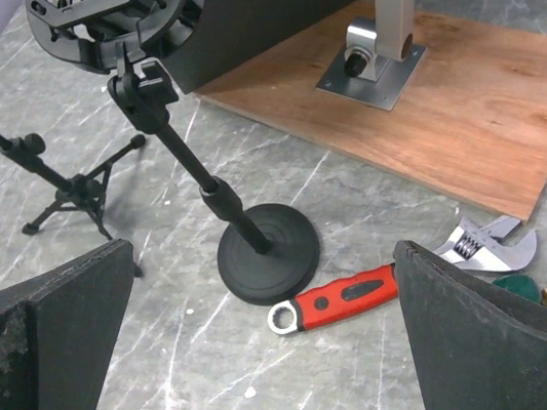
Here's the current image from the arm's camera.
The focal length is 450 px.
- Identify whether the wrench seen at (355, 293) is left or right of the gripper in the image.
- right
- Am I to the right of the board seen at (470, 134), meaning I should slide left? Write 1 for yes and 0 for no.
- 0
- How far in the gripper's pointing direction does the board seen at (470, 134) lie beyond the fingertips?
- 10.2 in
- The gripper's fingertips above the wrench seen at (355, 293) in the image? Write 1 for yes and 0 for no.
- 1
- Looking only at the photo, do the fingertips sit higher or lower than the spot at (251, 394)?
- higher
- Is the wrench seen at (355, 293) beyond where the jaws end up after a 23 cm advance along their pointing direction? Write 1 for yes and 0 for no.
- 0
